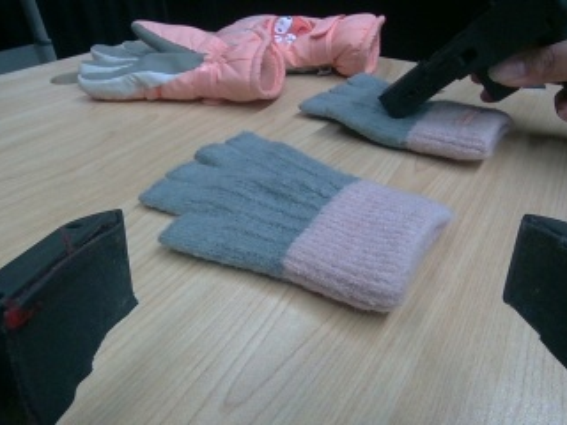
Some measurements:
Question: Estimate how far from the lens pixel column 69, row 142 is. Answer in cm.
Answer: 29.5 cm.

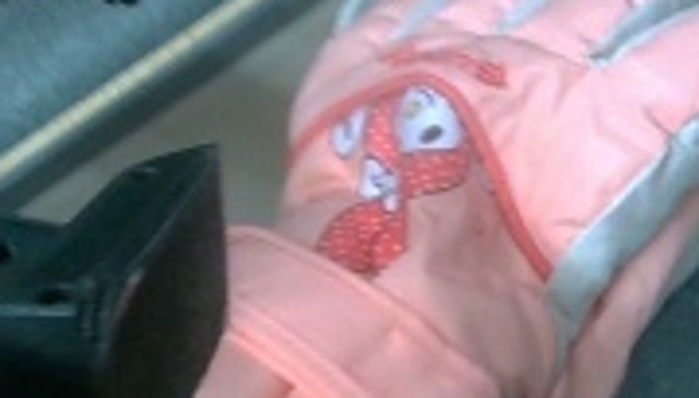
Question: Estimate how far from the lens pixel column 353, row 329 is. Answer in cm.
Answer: 14.6 cm.

